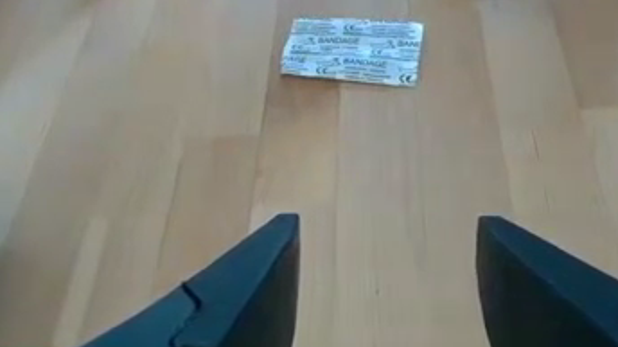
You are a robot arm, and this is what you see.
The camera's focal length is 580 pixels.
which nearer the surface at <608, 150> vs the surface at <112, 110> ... The surface at <608, 150>.
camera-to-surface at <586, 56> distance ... 350 millimeters.
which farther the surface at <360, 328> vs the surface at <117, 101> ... The surface at <117, 101>.
